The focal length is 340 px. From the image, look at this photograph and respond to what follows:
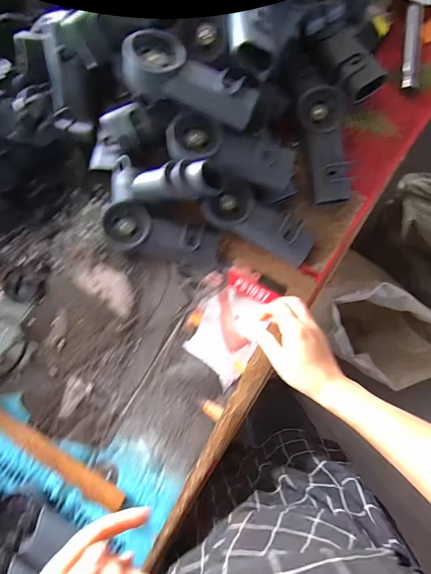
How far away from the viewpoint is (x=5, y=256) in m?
0.513

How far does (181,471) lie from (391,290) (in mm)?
552

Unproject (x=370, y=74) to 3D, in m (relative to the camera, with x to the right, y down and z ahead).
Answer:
(0.218, -0.299, 0.478)

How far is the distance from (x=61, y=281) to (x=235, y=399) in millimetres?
312

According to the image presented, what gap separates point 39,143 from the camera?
1.592 feet

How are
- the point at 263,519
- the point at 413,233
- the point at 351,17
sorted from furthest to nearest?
the point at 413,233, the point at 351,17, the point at 263,519

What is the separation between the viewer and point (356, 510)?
16.18 inches

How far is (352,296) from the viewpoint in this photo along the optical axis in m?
0.723

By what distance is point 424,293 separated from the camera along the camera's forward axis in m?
0.956

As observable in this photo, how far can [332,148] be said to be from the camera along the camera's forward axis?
490 millimetres

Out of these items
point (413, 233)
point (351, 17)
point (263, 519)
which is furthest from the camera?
point (413, 233)

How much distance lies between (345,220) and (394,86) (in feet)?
0.767

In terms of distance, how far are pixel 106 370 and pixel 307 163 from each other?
1.390ft

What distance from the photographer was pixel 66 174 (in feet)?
1.648

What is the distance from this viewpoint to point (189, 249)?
1.537ft

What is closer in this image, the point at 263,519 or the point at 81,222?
the point at 263,519

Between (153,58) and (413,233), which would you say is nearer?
(153,58)

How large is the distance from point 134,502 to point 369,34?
771 mm

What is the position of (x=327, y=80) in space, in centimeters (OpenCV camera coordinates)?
(16.5, -30.5, 50.2)

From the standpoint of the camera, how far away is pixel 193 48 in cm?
43.7

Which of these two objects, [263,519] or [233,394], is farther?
[233,394]

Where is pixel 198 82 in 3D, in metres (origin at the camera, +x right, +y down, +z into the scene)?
(-0.020, -0.242, 0.403)

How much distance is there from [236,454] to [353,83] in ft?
1.996
